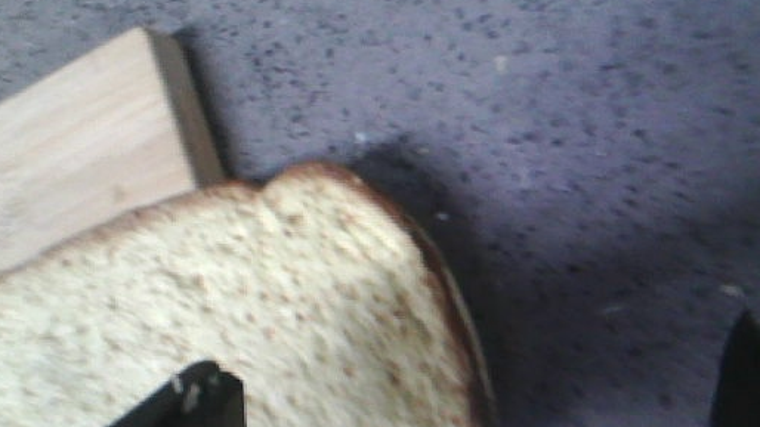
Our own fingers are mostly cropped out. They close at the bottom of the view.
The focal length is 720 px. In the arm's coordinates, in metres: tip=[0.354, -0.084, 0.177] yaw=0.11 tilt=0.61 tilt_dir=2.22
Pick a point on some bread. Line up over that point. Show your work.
Bread: at (297, 281)
Where the gripper would land: (562, 377)
Offset right in the picture ≈ -0.052 m
Offset up in the picture ≈ 0.025 m
Picture right, in the arm's axes = (cos(yaw), sin(yaw)) = (cos(0.11), sin(0.11)) = (0.994, 0.110)
Picture up, in the arm's axes = (-sin(yaw), cos(yaw)) = (-0.110, 0.994)
Move = offset right × picture right + offset up × picture up = -0.052 × (0.994, 0.110) + 0.025 × (-0.110, 0.994) = (-0.054, 0.019) m
Goal = tip + move = (0.354, -0.084) + (-0.054, 0.019) = (0.300, -0.065) m
Length of the move = √((-0.054)² + 0.019²) = 0.057 m
Lined up before the move (within 0.02 m)? 0.057 ≥ 0.02, so no
